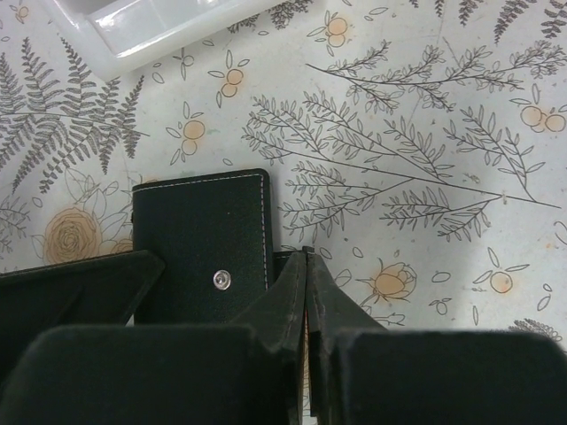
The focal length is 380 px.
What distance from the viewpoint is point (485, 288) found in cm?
16.3

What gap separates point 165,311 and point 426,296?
0.126 meters

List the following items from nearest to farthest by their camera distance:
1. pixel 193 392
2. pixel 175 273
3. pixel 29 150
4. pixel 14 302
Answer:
1. pixel 193 392
2. pixel 14 302
3. pixel 175 273
4. pixel 29 150

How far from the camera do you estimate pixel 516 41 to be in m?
0.172

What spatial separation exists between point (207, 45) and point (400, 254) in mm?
155

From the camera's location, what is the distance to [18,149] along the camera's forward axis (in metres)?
0.249

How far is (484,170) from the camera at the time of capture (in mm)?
169

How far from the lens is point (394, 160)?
0.182 m

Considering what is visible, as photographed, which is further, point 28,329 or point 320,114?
point 320,114

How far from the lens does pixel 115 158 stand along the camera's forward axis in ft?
0.746

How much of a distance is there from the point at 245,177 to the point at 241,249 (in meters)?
0.035

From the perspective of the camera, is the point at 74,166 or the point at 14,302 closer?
the point at 14,302

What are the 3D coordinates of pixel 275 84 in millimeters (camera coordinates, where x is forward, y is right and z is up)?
(204, -4, 68)

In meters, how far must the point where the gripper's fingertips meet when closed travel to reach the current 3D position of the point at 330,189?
0.053

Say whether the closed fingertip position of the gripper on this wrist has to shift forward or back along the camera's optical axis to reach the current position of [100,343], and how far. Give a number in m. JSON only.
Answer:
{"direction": "back", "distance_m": 0.115}

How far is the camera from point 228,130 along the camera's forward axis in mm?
209

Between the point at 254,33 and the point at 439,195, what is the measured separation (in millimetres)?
132

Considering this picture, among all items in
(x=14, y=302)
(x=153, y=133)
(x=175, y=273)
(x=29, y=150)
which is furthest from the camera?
(x=29, y=150)

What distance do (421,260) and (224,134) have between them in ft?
0.395

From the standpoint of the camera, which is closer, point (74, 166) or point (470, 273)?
point (470, 273)

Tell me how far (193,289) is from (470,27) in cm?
18.4

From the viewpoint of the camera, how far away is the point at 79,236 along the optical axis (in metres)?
0.228

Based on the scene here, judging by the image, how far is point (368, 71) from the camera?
7.50 inches

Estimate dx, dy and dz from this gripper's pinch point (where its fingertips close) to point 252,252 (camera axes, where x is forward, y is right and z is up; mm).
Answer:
(31, -24, 1)

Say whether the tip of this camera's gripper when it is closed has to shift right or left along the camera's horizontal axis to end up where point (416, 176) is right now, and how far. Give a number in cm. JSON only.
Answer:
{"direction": "right", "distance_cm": 5.4}

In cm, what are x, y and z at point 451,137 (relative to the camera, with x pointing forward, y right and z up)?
(17.5, 7.9, 3.5)

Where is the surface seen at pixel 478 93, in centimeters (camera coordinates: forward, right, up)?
(17.4, 9.2, 5.6)
